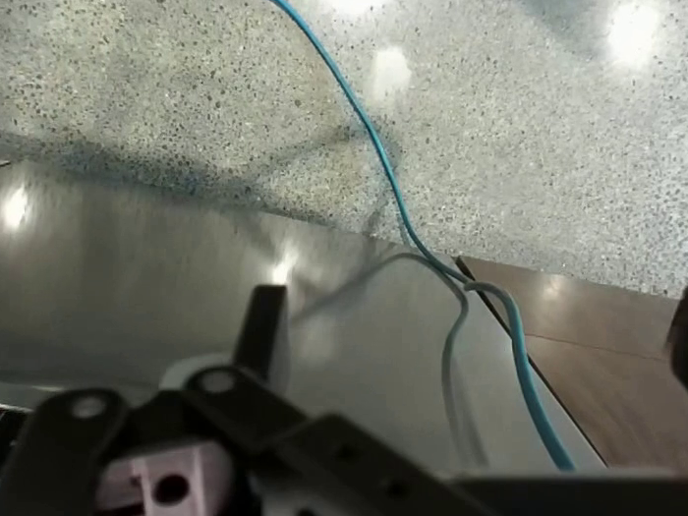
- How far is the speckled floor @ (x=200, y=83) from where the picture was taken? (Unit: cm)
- It's roughly 100.7 centimeters from the lens.
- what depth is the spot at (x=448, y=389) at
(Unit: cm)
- 53.9 centimeters or so.
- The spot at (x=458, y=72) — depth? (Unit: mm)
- That's 1013 millimeters.
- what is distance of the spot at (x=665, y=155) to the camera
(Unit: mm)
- It's 1057 millimeters away.
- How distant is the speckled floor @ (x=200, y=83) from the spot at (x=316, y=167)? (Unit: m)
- The distance is about 0.201 meters.
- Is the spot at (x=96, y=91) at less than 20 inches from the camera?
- No.
